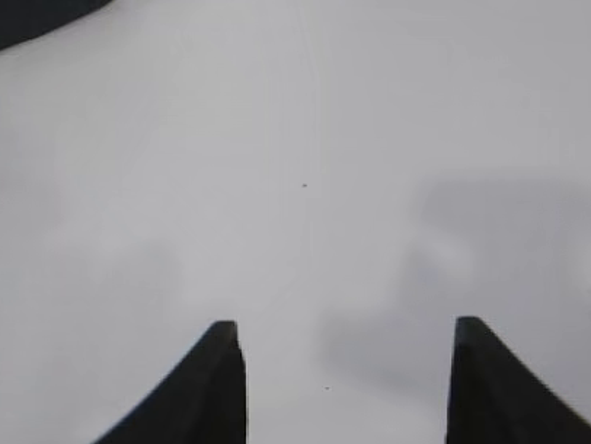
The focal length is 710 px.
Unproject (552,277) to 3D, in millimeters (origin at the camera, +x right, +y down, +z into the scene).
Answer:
(142, 31, 387)

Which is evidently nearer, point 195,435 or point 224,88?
point 195,435

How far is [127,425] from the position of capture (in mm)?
87

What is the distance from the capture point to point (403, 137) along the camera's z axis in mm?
454

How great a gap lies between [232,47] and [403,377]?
10.84 inches

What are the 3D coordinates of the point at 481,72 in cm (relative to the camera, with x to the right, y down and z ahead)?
(12.7, -10.2, 48.0)

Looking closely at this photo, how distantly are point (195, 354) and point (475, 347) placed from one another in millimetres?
41

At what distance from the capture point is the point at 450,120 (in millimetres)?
458

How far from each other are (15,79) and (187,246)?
0.655 ft

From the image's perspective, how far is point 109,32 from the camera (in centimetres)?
53.9

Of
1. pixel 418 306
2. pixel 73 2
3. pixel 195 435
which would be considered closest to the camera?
pixel 195 435

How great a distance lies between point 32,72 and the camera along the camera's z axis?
0.523m

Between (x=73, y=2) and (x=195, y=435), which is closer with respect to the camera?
(x=195, y=435)

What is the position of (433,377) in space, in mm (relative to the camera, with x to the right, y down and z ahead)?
(71, 80, 363)

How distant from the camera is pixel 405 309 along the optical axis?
0.386 meters

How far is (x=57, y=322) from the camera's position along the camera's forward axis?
1.336ft

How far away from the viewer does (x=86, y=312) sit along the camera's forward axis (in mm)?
409

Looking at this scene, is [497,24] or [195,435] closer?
[195,435]

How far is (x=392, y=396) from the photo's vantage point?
1.182 ft

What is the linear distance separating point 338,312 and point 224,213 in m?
0.097

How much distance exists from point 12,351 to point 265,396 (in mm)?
142

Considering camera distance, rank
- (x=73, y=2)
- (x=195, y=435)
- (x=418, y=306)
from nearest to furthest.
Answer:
(x=195, y=435)
(x=418, y=306)
(x=73, y=2)

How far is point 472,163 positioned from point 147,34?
10.20 inches
